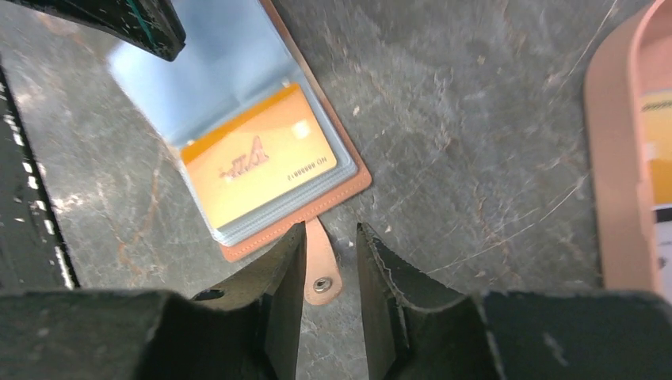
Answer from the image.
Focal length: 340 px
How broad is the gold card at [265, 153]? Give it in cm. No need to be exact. 5
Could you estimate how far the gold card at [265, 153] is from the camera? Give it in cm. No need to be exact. 20
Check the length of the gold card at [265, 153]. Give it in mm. 84
